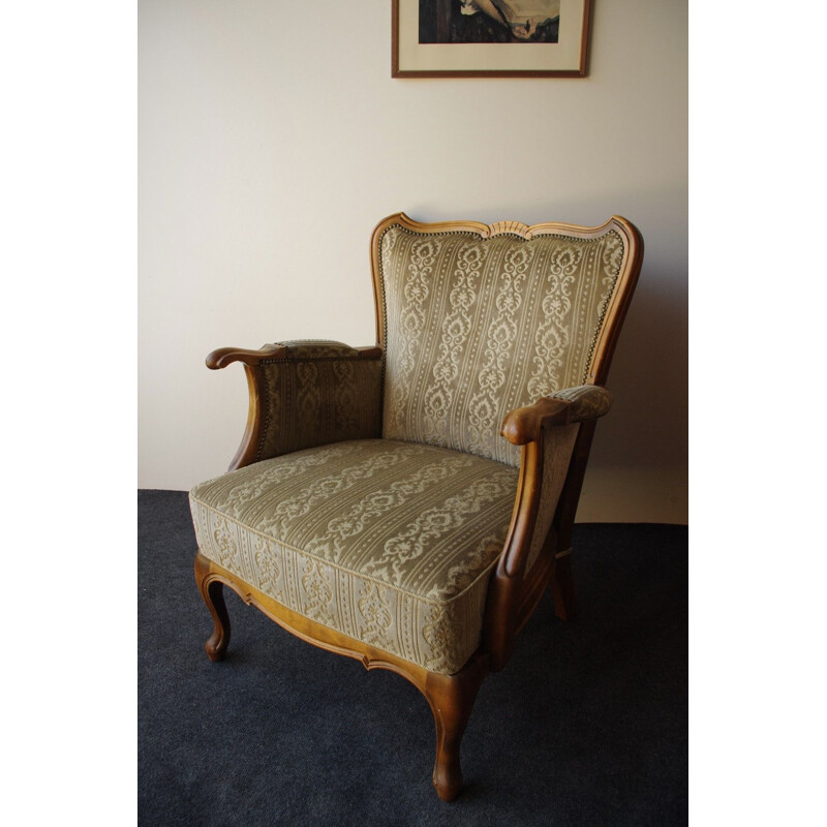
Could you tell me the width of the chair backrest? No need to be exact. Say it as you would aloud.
two feet
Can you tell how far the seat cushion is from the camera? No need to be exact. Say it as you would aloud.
four feet
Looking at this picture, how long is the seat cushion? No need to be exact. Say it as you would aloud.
two feet
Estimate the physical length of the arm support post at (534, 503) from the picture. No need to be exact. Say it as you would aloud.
two feet
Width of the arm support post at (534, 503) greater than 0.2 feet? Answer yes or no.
yes
